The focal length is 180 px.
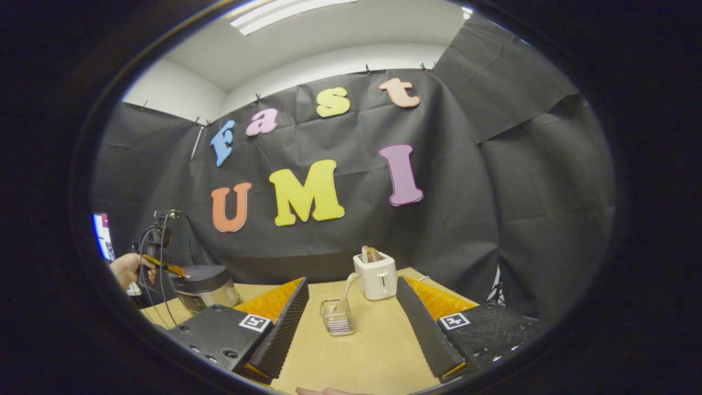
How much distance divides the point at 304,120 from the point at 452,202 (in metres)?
0.923

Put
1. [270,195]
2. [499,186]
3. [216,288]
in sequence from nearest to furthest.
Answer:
[216,288], [499,186], [270,195]

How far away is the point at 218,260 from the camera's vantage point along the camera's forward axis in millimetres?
871

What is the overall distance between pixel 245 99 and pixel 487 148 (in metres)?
1.866

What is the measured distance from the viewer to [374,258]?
0.638m

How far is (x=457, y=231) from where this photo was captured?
0.706 meters

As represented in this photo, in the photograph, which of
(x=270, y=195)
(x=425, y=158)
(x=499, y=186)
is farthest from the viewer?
(x=270, y=195)

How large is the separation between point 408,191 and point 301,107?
848 millimetres

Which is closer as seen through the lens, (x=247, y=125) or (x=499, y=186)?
(x=499, y=186)

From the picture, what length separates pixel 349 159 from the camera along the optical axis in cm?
83.3

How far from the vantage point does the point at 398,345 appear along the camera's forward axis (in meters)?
0.288

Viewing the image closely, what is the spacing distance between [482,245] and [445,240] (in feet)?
0.631

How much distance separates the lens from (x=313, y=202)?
2.757 feet

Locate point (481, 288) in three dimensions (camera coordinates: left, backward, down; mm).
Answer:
(-649, -625, 412)

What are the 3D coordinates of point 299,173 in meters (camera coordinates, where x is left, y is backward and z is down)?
(0.242, -0.864, -0.233)

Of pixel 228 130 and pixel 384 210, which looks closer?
pixel 384 210

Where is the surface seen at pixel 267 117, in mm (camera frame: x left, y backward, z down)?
(538, -957, -732)

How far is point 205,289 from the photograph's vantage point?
1.189 feet

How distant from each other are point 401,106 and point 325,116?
0.427 meters

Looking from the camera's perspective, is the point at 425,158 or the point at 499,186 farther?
the point at 425,158

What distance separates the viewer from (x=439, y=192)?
74.5cm

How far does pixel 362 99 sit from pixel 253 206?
0.935m

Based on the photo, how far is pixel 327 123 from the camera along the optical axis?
2.858 feet
